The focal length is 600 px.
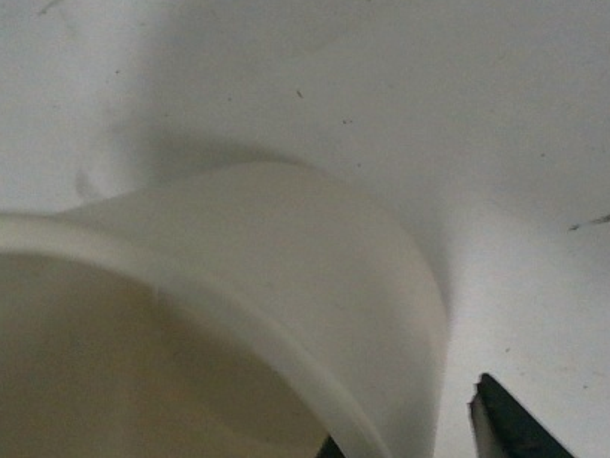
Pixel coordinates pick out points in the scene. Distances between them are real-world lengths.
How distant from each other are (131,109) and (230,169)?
3.4cm

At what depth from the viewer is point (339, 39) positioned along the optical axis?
0.484 feet

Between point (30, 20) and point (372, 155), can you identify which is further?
point (30, 20)

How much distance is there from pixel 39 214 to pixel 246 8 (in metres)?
0.088

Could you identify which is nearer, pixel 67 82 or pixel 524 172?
pixel 524 172

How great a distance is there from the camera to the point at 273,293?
0.080 m

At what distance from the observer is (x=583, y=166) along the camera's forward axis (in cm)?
13.3

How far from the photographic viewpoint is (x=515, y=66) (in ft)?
0.443

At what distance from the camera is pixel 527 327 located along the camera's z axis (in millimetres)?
142

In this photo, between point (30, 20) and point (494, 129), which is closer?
point (494, 129)

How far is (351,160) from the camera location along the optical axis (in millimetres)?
151

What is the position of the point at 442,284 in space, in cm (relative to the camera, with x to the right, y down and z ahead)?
(3.5, 1.4, 14.7)

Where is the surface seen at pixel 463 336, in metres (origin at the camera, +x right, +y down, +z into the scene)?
(0.040, 0.027, 0.147)

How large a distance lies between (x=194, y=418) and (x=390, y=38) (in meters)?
0.114

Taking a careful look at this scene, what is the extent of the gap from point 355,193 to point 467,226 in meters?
0.029

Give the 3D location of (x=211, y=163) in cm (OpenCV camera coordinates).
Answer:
(-2.5, -1.8, 16.3)

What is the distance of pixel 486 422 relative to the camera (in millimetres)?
87

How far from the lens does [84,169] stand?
17.6 centimetres

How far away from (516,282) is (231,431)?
90mm

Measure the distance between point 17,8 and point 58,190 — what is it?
5.2 centimetres

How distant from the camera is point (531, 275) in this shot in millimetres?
140
